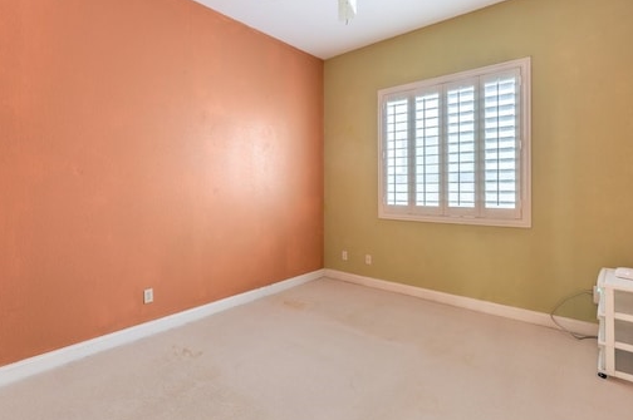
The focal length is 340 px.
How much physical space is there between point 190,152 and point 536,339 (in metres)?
3.27

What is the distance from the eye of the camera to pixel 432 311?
3.30 meters

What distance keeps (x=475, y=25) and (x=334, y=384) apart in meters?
3.35

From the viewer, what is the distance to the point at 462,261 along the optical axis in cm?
340

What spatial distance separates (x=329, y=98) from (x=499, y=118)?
213 cm

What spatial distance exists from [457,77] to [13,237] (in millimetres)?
3792

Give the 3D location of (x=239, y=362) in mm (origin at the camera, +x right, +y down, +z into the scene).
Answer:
(-531, 1049, 2351)

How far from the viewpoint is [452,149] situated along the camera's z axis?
3337 millimetres

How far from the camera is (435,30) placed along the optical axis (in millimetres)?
3465

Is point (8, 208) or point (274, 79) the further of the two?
point (274, 79)

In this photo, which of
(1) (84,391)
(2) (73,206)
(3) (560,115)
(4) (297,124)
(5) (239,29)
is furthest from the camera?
(4) (297,124)

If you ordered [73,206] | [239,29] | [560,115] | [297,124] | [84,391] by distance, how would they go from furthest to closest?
[297,124] → [239,29] → [560,115] → [73,206] → [84,391]

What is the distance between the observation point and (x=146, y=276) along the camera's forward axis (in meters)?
2.80

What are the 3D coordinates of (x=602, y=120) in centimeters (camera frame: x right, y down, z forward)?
(222, -70, 264)

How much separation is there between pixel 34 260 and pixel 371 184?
3189 mm

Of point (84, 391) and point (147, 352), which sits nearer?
point (84, 391)

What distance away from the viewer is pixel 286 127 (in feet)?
13.2

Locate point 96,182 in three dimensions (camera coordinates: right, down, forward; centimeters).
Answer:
(-163, -21, 249)

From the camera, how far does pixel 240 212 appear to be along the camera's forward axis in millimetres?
3539

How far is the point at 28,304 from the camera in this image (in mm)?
2195

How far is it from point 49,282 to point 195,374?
3.83ft

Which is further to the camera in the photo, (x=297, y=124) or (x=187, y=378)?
(x=297, y=124)

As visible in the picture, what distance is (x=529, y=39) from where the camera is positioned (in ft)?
9.62
